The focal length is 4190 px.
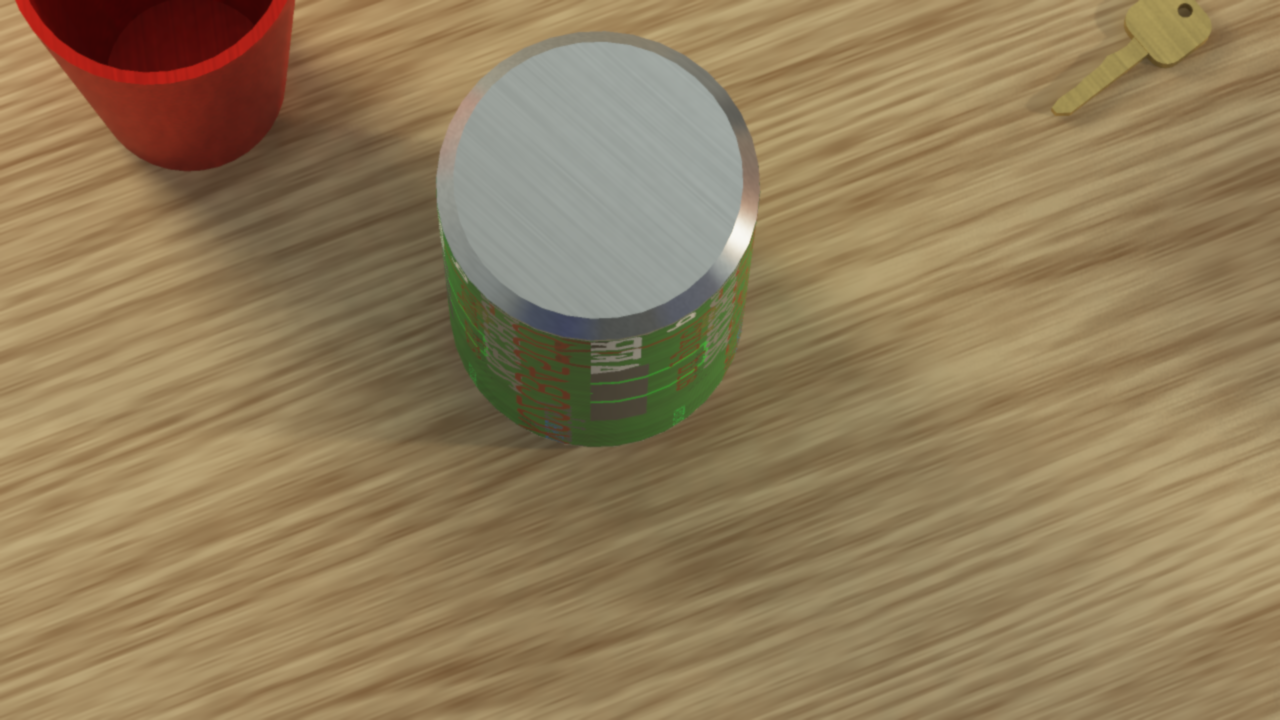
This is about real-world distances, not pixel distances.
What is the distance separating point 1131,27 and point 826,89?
0.263 feet

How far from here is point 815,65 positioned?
107.8cm

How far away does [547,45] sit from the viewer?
0.964m

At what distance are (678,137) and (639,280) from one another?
0.115 ft

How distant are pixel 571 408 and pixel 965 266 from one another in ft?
0.388

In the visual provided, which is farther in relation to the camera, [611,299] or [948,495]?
[948,495]

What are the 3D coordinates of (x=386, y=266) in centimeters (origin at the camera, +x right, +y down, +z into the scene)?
(-6.4, -2.4, 106.2)

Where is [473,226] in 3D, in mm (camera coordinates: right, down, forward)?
(-38, -30, 950)

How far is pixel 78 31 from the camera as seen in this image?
1.040 metres

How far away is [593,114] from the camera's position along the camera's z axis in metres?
0.958

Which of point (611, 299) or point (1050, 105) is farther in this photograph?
point (1050, 105)

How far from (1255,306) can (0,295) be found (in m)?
0.318

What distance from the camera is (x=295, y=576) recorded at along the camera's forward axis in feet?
3.416

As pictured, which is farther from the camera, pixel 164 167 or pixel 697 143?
pixel 164 167

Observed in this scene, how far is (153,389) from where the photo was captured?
3.455ft

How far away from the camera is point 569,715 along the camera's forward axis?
1.033 metres

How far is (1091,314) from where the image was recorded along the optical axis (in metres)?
1.061
